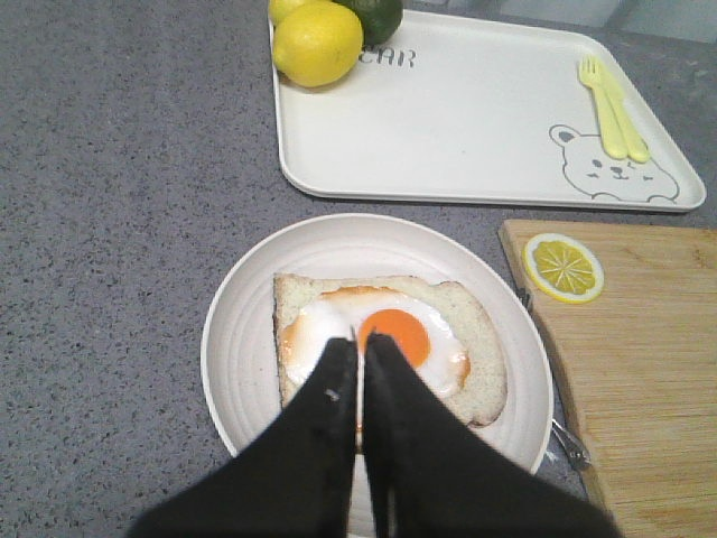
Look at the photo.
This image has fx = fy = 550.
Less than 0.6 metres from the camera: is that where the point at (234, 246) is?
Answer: yes
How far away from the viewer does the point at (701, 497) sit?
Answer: The depth is 30.7 centimetres.
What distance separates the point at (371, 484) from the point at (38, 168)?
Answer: It comes to 35.5 centimetres.
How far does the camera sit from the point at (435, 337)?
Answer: Somewhere near 32.4 centimetres.
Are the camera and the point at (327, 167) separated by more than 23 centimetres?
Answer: yes
